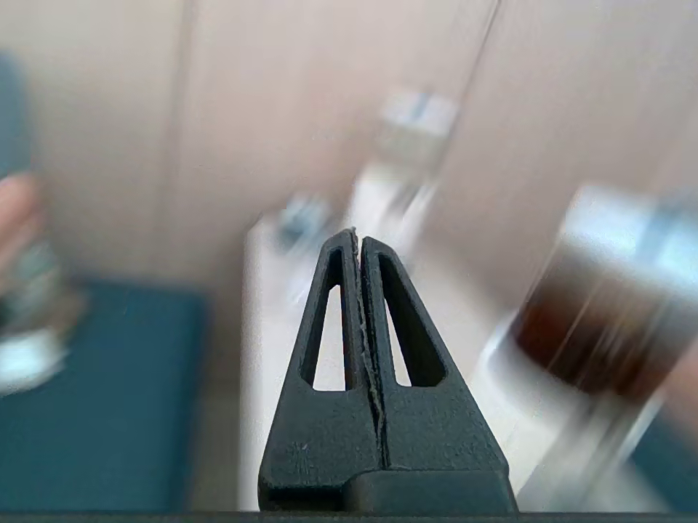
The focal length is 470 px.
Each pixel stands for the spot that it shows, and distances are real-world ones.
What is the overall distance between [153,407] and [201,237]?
1.956ft

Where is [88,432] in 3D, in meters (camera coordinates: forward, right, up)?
(0.920, -0.535, -0.352)

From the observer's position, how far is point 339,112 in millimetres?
1369

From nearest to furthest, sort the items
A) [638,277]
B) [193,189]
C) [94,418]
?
[638,277], [94,418], [193,189]

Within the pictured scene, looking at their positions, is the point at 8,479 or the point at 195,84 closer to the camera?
the point at 8,479

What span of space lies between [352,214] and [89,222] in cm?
78.2

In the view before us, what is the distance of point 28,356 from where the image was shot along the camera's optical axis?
1007 millimetres

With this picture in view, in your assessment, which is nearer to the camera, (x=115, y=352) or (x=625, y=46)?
(x=115, y=352)

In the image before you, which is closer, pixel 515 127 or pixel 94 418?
pixel 94 418

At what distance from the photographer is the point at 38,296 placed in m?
1.032

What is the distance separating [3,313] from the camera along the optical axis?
107.8 centimetres

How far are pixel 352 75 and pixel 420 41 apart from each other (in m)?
0.202

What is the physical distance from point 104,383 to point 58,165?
626 mm

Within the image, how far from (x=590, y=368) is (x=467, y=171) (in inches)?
41.56

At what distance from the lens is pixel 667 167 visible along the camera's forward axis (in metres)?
1.662

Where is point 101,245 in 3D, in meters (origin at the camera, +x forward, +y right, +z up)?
(1.405, -0.768, 0.050)

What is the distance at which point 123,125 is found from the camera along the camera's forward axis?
1230 millimetres

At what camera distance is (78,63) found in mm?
1123

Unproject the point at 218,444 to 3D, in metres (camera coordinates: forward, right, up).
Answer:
(1.489, -0.424, -0.595)

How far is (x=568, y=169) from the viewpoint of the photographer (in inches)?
62.74

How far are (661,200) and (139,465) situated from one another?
1725 millimetres

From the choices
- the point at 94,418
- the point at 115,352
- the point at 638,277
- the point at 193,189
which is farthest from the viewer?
the point at 193,189

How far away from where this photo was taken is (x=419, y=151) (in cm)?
124.4
